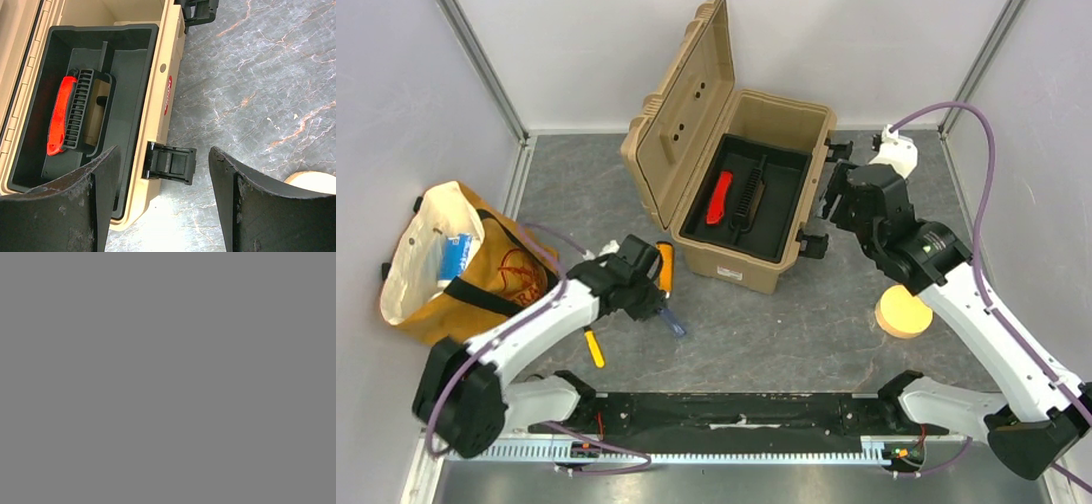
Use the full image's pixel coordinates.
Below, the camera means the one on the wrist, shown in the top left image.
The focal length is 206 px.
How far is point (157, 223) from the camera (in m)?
0.417
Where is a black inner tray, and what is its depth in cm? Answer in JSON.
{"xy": [132, 68], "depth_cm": 35.3}
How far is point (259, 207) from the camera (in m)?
0.070
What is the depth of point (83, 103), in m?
0.316
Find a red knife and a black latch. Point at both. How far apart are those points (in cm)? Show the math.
Red knife: at (56, 118), depth: about 35.1 cm
Black latch: at (170, 164), depth: about 30.5 cm
Offset across the image: about 20.7 cm
Depth offset = 35.1 - 30.5 = 4.6 cm
Total distance = sqrt(offset across the image^2 + depth offset^2) = sqrt(20.7^2 + 4.6^2) = 21.2 cm
